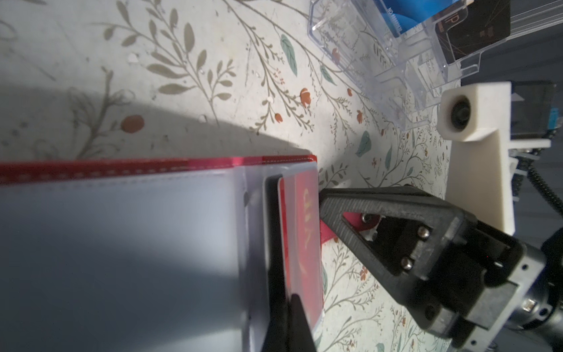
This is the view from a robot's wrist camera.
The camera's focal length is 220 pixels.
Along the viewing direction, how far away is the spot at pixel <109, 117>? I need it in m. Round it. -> Approximately 0.08 meters.
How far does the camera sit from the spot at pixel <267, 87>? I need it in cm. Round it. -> Approximately 13 centimeters.
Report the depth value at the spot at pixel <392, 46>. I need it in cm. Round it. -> Approximately 20 centimeters.
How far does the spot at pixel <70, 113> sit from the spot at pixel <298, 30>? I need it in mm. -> Approximately 130 millimeters.
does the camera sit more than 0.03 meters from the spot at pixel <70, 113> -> Yes.
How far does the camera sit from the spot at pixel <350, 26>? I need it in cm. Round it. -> Approximately 19 centimeters.
